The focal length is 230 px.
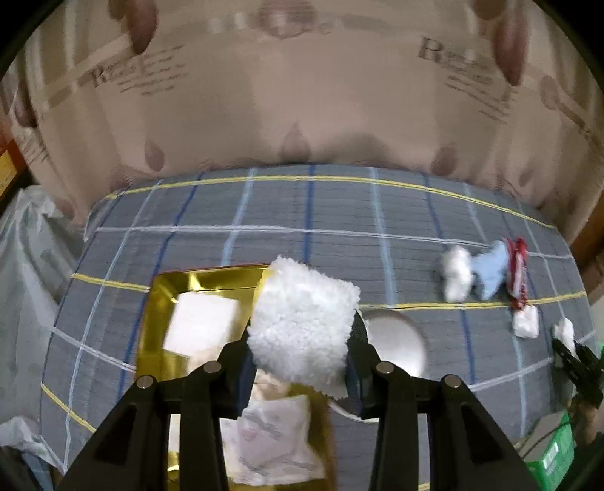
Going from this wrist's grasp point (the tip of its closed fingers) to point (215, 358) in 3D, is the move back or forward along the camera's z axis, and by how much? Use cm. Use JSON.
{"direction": "forward", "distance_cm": 4.9}

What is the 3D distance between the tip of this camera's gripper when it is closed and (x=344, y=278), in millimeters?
150

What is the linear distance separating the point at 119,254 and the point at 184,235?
12.7cm

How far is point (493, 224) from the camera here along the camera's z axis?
32.6 cm

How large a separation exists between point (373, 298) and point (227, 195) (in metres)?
0.27

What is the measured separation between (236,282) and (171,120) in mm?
309

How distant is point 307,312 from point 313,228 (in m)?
0.23

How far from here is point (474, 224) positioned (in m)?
0.32

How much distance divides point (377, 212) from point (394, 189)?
0.07m

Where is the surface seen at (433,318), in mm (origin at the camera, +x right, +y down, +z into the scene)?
(161, 70, 234)

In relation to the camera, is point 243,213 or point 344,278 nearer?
point 344,278

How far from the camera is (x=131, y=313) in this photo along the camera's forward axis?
9.42 inches

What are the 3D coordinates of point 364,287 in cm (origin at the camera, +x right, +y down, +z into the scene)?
(7.8, 3.2, 26.3)

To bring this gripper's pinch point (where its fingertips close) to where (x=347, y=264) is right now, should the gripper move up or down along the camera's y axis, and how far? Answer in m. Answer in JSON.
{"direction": "up", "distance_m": 0.029}

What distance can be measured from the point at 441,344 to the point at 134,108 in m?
0.59

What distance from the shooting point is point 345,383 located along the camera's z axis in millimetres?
97

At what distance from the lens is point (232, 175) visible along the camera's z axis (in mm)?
379

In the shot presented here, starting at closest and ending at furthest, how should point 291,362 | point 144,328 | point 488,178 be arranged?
point 291,362, point 144,328, point 488,178

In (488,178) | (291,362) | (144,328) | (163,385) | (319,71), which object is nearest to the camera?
(163,385)

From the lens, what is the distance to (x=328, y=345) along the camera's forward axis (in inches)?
3.76

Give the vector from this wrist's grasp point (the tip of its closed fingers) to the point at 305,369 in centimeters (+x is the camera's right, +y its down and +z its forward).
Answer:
(0.3, 1.5, -3.3)

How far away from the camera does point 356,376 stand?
75 mm

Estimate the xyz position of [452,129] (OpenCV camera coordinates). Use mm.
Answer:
(263, -223, 284)

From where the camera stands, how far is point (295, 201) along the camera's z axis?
0.34m

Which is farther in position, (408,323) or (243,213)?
(243,213)

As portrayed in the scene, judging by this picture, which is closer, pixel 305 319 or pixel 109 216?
pixel 305 319

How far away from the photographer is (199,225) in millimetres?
319
